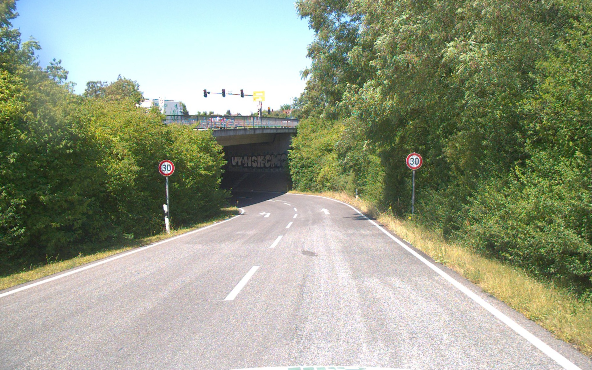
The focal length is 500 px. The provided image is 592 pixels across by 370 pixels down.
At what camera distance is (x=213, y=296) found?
23.1ft

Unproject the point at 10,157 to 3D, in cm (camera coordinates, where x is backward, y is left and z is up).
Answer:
(-1073, 626, 51)

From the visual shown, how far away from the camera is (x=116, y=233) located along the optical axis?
14342mm

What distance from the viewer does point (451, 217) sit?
14000 mm

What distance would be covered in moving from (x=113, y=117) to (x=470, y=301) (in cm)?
1497

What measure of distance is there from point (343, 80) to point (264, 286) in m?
13.4

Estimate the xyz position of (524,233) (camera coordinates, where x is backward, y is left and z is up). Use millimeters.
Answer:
(-8453, -3798, -841)

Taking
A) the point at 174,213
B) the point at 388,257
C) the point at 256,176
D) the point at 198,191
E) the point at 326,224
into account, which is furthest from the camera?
the point at 256,176

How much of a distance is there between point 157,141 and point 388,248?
11.1 m

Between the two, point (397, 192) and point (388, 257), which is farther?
point (397, 192)

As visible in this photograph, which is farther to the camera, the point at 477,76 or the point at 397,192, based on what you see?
the point at 397,192

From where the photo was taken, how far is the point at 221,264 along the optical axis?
32.9 ft

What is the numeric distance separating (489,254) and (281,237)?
21.3 feet

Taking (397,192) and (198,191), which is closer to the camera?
(397,192)

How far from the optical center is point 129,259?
1087 cm

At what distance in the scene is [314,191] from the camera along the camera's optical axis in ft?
158

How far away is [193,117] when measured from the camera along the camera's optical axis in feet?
111

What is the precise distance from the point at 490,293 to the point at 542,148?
3.45 metres

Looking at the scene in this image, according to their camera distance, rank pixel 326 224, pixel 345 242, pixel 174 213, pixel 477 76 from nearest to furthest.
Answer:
pixel 477 76 → pixel 345 242 → pixel 326 224 → pixel 174 213

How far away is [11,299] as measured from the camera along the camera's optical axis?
6.93m

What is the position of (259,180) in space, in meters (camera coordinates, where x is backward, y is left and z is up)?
(-58.25, 4.88, 0.13)

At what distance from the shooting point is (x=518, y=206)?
28.4 ft

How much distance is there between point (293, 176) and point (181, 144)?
104ft
